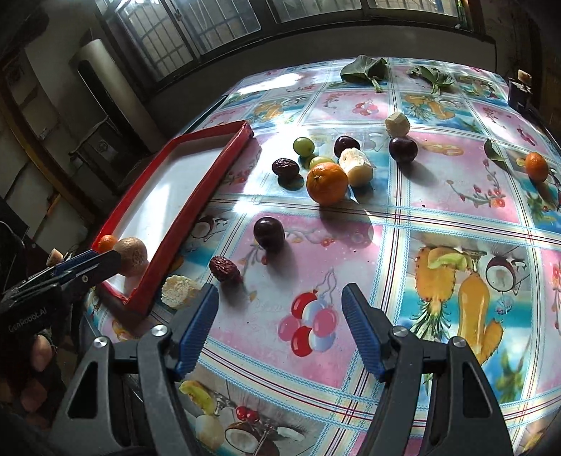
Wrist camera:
Point (345, 101) — depth?
31.0 centimeters.

Based on this photo, what's the distance between point (162, 87) and point (197, 164)?
182.4 centimeters.

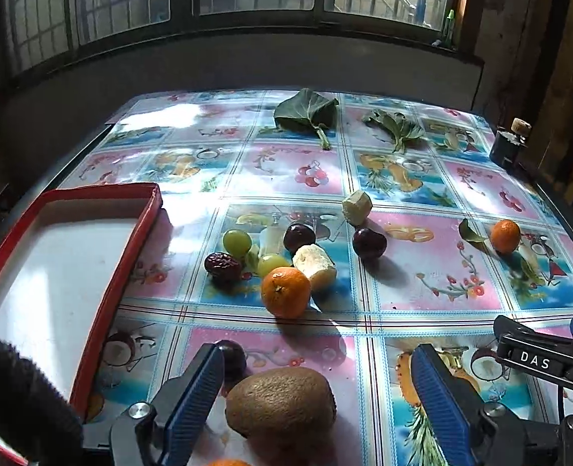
Point (281, 190) — depth?
34.9 centimeters.

Based on this photo, what's the distance between point (378, 108) and point (281, 190)?
32.4 centimeters.

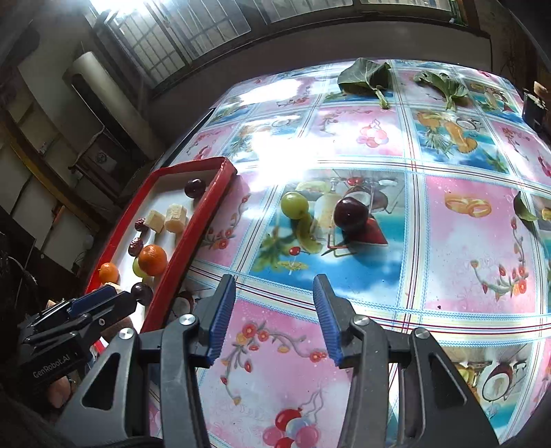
Point (409, 173) — depth?
17.0 centimeters.

Based on this photo, what's the distance between point (415, 210) and point (189, 236)?
21.2 centimeters.

